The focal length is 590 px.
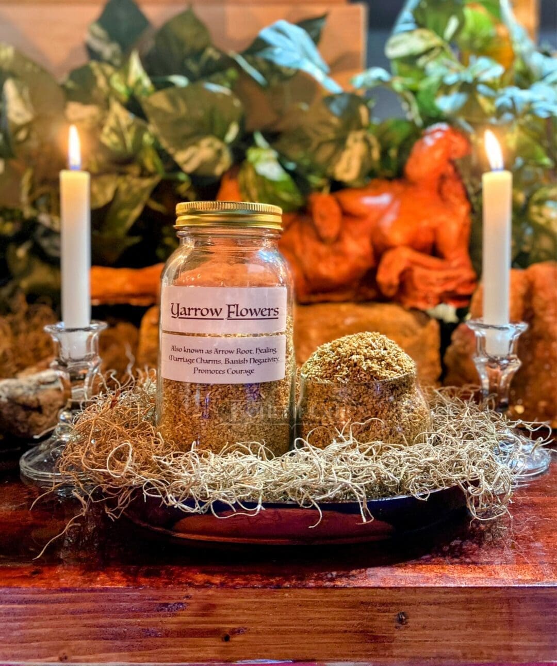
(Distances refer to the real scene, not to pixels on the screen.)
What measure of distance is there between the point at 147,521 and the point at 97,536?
6 cm

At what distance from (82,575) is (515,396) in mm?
703

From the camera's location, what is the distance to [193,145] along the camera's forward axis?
0.99 metres

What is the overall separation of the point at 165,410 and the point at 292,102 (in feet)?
2.28

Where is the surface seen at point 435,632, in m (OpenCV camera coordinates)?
(0.11, 0.22, 0.43)

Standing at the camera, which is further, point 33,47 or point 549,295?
point 33,47

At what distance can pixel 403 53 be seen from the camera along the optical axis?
1060 mm

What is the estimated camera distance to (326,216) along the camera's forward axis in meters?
0.98

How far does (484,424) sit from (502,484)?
10 centimetres

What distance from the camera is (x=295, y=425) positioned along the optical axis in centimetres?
60

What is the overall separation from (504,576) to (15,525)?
425 mm

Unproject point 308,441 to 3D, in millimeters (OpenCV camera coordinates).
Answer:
(30, 106, 580)

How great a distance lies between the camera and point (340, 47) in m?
1.12

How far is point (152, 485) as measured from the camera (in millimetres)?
503

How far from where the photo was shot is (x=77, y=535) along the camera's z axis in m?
0.52

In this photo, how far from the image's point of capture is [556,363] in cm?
89

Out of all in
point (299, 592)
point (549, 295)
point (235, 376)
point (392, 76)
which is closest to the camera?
point (299, 592)

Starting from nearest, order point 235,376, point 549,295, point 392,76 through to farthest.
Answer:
1. point 235,376
2. point 549,295
3. point 392,76

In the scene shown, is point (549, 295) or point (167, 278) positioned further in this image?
point (549, 295)

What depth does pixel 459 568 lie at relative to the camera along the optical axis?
462 millimetres

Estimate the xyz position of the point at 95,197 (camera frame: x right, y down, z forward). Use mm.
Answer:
(-321, -237, 1033)

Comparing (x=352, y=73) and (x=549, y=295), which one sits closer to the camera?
(x=549, y=295)

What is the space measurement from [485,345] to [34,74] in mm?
882
